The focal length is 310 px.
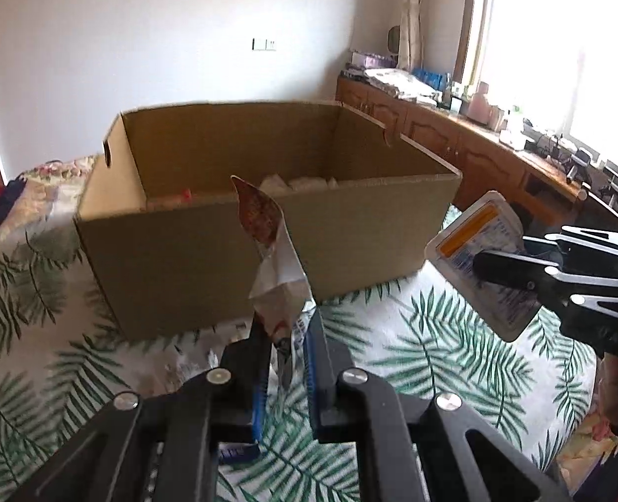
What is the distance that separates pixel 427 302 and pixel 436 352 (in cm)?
6.1

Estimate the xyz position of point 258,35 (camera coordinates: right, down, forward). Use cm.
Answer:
(-30.6, -137.1, 157.9)

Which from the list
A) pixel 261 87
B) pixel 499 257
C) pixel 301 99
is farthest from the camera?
pixel 301 99

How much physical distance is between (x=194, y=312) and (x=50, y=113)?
2.04 meters

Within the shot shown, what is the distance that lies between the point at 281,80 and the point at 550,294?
6.984ft

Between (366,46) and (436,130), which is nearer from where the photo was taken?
(436,130)

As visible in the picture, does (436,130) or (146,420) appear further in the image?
(436,130)

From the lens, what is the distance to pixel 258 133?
37.5 centimetres

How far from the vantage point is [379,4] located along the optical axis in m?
1.69

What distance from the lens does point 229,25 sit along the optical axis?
145.8 centimetres

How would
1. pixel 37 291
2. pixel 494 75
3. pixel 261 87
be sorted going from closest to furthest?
pixel 37 291
pixel 494 75
pixel 261 87

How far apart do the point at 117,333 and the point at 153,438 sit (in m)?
0.19

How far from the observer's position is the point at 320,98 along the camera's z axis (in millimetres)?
2060

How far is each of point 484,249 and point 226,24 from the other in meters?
1.98

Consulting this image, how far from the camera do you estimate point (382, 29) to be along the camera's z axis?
1842 millimetres

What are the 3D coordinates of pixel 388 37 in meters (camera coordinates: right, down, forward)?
(0.650, -1.652, 1.901)

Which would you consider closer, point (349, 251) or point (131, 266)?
point (131, 266)

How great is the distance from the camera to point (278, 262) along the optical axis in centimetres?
10.1

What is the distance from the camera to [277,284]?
0.10 metres

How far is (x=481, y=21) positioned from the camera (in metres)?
1.26

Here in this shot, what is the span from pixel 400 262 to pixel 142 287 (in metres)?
0.23

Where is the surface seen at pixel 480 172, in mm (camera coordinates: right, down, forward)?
(792, -348, 1208)

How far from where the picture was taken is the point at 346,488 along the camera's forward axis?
15.1cm
